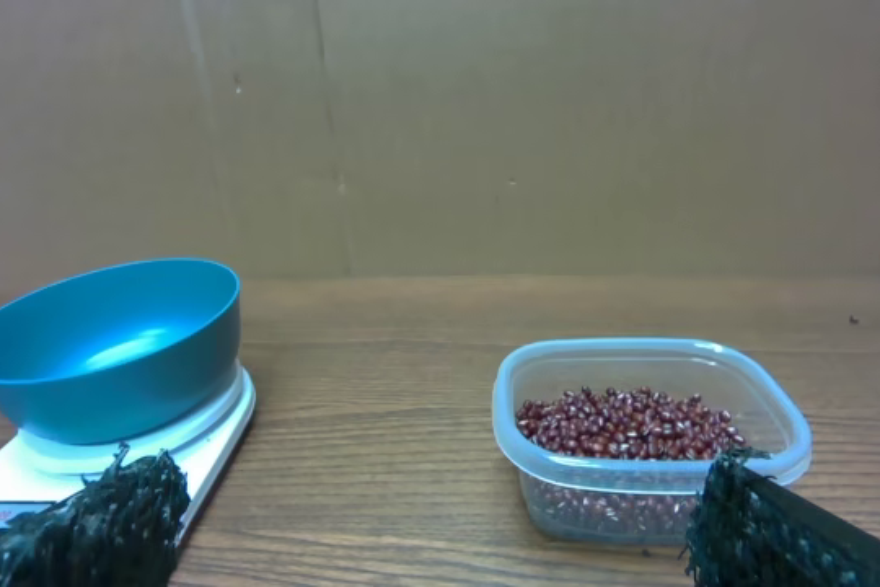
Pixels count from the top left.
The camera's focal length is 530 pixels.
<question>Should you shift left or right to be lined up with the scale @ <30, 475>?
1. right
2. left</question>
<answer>2</answer>
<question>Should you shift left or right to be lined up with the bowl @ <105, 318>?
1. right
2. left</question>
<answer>2</answer>
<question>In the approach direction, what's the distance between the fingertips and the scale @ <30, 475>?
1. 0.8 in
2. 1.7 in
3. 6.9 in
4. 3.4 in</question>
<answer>3</answer>
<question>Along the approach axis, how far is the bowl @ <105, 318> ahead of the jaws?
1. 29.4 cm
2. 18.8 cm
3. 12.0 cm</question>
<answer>1</answer>
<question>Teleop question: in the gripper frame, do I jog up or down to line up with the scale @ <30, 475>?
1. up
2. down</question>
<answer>2</answer>
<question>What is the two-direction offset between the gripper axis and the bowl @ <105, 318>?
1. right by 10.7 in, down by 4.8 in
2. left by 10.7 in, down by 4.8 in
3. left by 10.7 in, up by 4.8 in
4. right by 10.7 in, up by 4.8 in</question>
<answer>2</answer>
